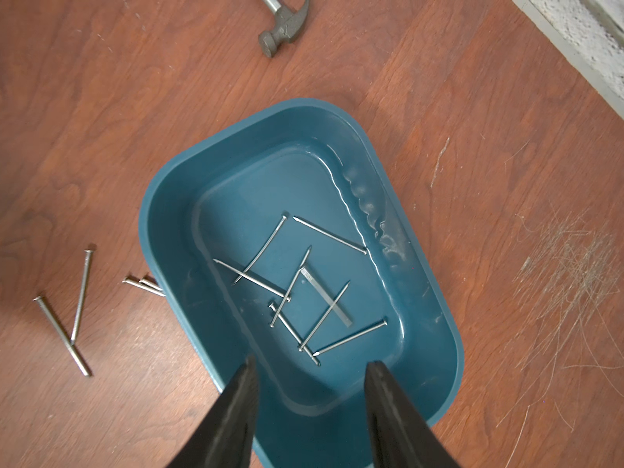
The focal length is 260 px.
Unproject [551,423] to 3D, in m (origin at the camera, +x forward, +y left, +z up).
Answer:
(0.300, -0.275, -0.202)

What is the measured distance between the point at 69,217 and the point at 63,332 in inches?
3.44

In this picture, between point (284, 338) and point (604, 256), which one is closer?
point (284, 338)

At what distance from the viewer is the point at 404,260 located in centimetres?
21.1

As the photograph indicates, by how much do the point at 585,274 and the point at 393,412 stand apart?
14.54 inches

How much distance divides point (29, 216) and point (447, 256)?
0.369m

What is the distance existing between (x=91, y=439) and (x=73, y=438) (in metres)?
0.013

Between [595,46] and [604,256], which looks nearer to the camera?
[595,46]

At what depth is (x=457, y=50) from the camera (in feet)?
0.870

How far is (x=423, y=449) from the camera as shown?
0.063 meters

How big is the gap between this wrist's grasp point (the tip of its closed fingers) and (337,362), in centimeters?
17.0

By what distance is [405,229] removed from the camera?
0.620 feet

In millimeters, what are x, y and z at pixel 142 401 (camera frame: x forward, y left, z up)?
(229, 145, -134)

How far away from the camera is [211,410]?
65 mm

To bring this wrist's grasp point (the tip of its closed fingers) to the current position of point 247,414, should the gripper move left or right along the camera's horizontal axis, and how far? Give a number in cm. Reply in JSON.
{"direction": "left", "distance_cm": 2.0}

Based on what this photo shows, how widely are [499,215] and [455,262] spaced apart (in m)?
0.070

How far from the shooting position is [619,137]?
304 mm

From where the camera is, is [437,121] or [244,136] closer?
[244,136]

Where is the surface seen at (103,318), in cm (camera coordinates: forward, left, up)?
(22.1, 17.3, -6.5)

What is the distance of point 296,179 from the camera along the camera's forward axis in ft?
0.785

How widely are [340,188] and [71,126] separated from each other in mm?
225

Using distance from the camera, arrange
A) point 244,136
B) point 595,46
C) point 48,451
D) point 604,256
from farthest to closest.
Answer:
point 604,256 → point 595,46 → point 48,451 → point 244,136

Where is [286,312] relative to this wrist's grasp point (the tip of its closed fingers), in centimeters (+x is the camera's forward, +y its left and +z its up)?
(14.6, 2.6, -1.8)

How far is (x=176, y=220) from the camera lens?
0.674 ft

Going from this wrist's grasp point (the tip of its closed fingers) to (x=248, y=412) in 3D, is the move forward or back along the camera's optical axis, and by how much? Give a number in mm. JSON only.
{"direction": "back", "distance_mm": 20}

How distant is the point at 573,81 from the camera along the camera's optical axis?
0.955ft

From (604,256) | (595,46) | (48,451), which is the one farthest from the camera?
(604,256)
